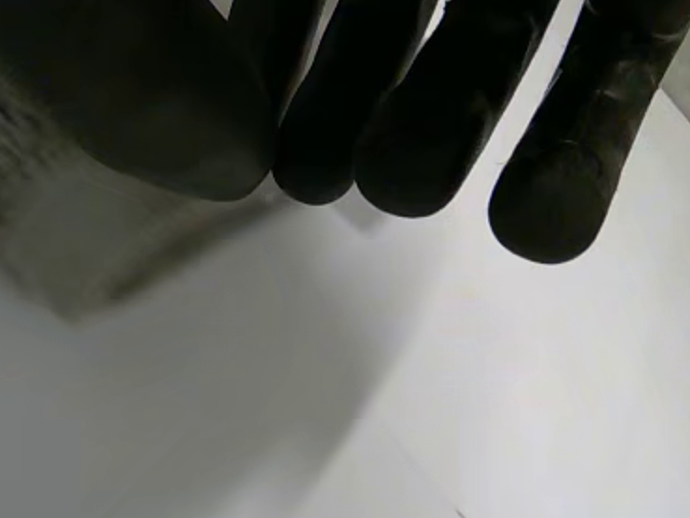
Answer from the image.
Give me the range from the camera to the surface at column 604, row 483. Tell me briefly. The depth is 0.229 m.
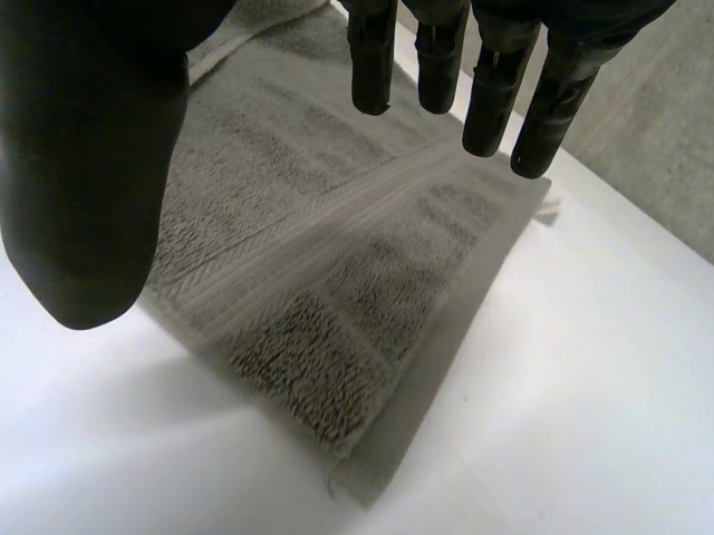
Give me the range from the camera to the surface at column 650, row 30. Tell me briefly. The depth is 0.552 m.
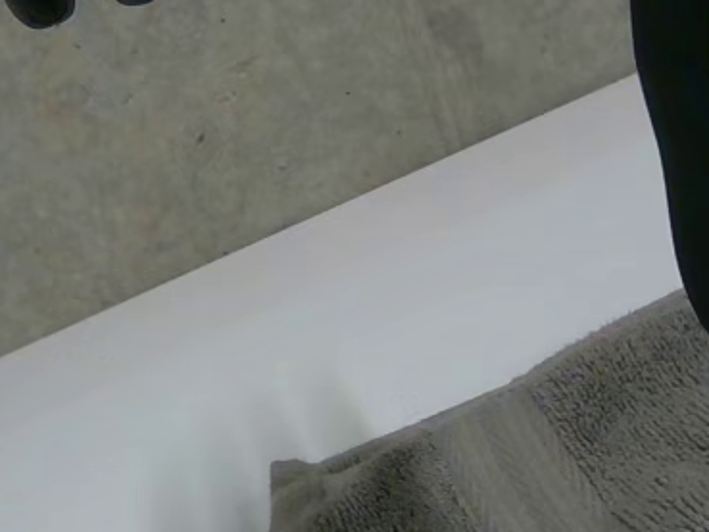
Give me the range from the camera to the surface at column 414, row 12. Tell me briefly. The depth is 0.644 m.
